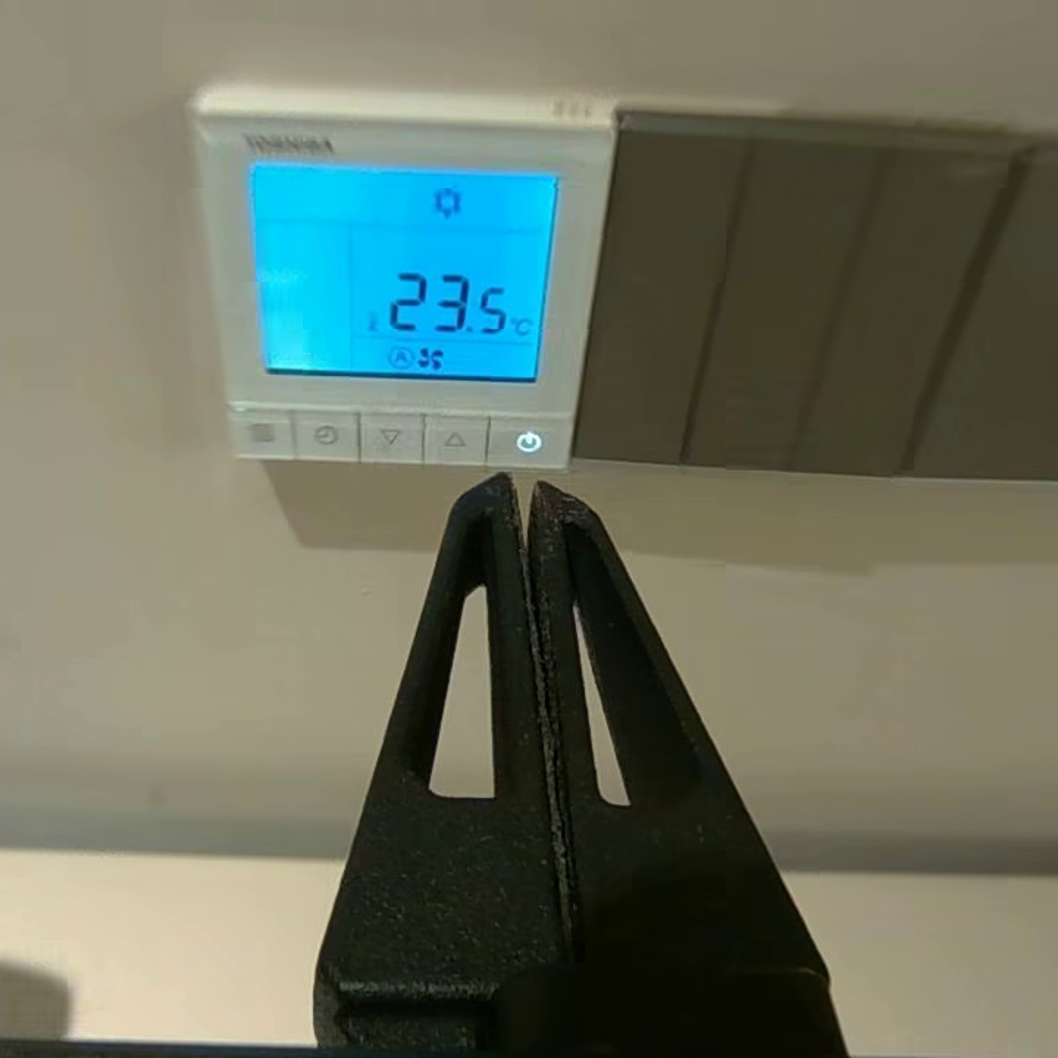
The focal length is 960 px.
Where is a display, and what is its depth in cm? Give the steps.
Pixel: (401, 252)
Edges: (256, 266), (547, 279)
Size in the image = sqrt((547 - 256)^2 + (279 - 266)^2) = 291 px
Physical size ≈ 6.5 cm
Depth = focal length * physical size / size in the image = 960 * 6.5 / 291 = 21.4 cm
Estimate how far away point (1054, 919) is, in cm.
34.6
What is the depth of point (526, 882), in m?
0.076
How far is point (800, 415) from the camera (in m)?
0.237
